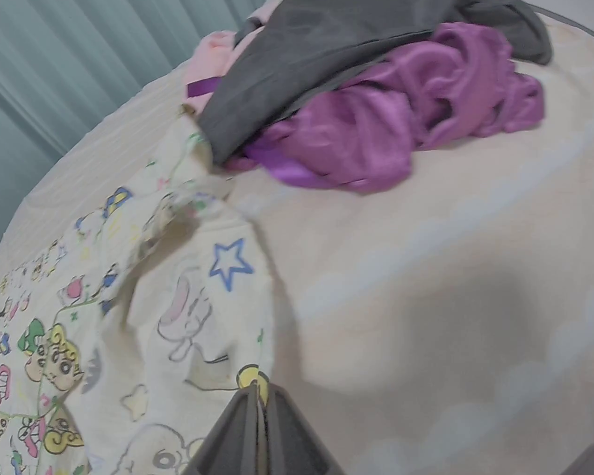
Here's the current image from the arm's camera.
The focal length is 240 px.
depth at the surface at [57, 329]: 4.5 inches
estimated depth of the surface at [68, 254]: 7.4 inches
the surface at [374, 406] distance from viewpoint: 3.1 inches
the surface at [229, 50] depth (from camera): 10.2 inches
